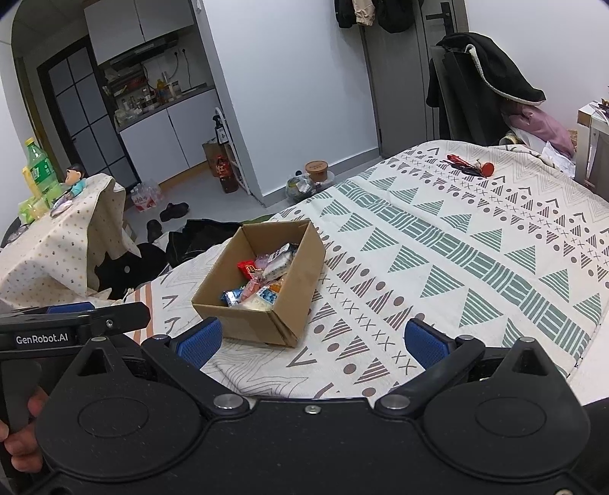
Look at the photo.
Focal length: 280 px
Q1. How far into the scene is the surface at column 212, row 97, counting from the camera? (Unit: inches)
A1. Estimated at 85.7 in.

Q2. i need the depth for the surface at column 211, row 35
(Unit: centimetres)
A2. 104.2 cm or so.

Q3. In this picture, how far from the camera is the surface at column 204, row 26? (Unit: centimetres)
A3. Maybe 103.9 cm.

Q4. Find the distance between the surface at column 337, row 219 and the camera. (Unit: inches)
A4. 25.0 in or so.

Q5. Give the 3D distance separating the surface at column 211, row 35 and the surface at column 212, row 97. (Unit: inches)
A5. Somewhere around 49.0 in.

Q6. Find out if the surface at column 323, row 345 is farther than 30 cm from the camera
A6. Yes

